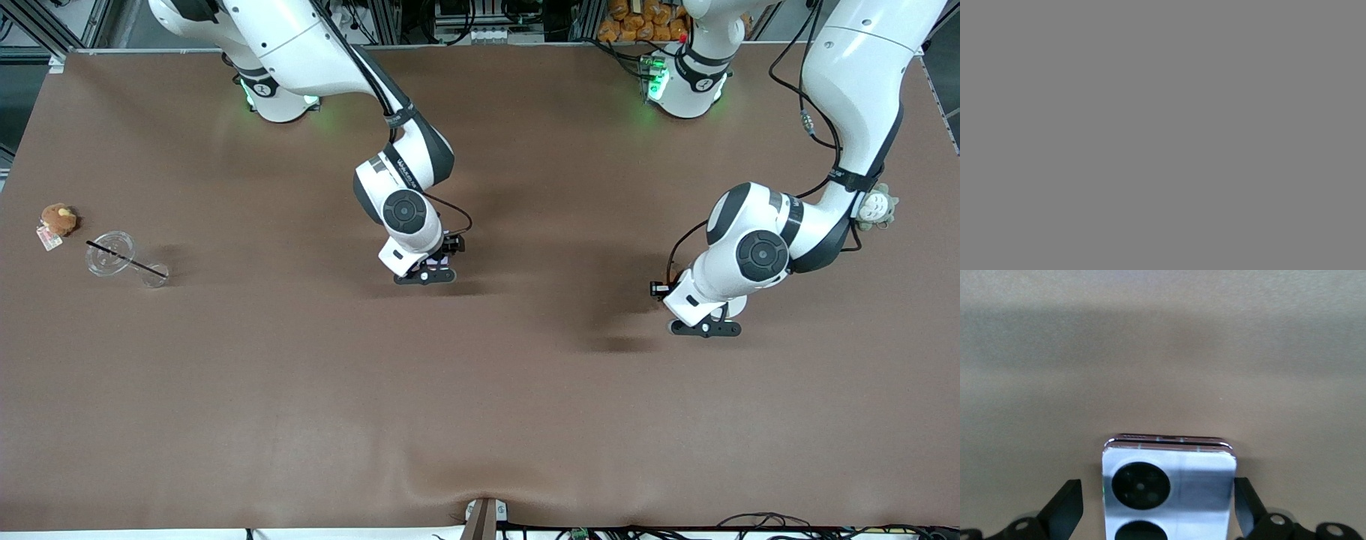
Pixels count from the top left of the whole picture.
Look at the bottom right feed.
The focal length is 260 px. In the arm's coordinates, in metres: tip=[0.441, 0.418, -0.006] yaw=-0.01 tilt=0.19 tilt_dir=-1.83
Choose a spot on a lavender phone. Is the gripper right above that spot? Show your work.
Lavender phone: pixel (1180, 488)
Going straight down, the gripper lands at: (1158, 482)
Gap right in the picture ≈ 0.014 m
Gap up in the picture ≈ 0.011 m (measured parallel to the ground, though from here the point appears below the landing spot)
Picture right, in the arm's axes = (cos(yaw), sin(yaw)) = (cos(-0.01), sin(-0.01)) = (1.000, -0.010)
Picture up, in the arm's axes = (-sin(yaw), cos(yaw)) = (0.010, 1.000)
Move = gap right * picture right + gap up * picture up = 0.014 * (1.000, -0.010) + 0.011 * (0.010, 1.000) = (0.014, 0.011) m
Goal = tip + move = (0.441, 0.418) + (0.014, 0.011) = (0.455, 0.429) m
Distance to move = sqrt(0.014^2 + 0.011^2) = 0.018 m
Lined up (within 0.02 m)? 0.018 < 0.02, so yes
